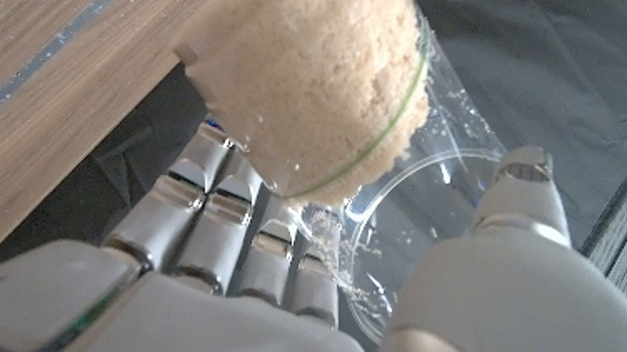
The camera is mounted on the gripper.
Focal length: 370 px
Q: Which is nearer to the camera, would you say: the point at (486, 114) or the point at (155, 97)? Answer in a sentence.
A: In the depth comparison of the point at (486, 114) and the point at (155, 97), the closer one is the point at (155, 97).
Q: Please report how much more distance separates the camera from the point at (571, 60) than from the point at (104, 134). Answer in a sentence.
A: The depth gap between the point at (104, 134) and the farther point at (571, 60) is 309 millimetres.
Q: Find the depth of the point at (514, 135). Answer in a sentence.
A: The distance between the lens and the point at (514, 135) is 796 millimetres.
Q: How far is the point at (544, 77) from where the picture was taken? Answer in a sentence.
A: Seen from the camera, the point at (544, 77) lies at a depth of 826 millimetres.
